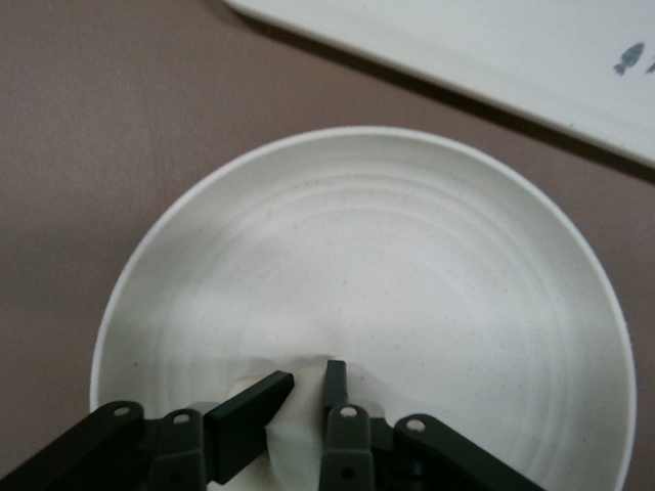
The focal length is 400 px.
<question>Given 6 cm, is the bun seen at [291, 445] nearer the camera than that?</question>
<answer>no</answer>
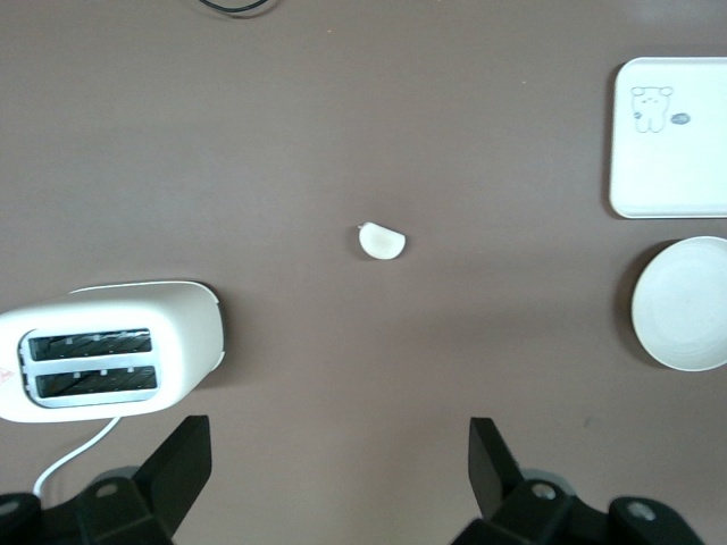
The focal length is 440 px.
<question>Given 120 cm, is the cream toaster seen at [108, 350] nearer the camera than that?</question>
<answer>yes</answer>
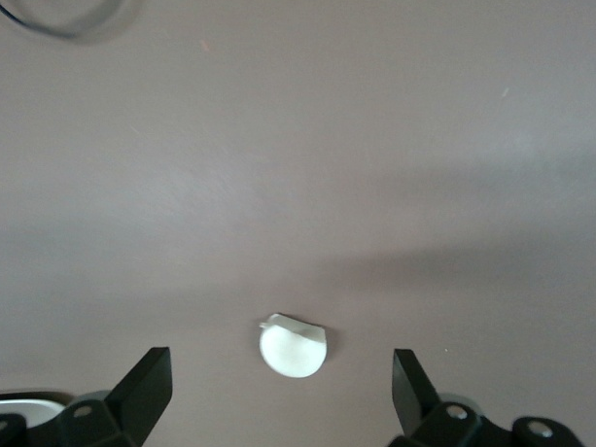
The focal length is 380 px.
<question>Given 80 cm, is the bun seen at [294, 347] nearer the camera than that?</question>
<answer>yes</answer>
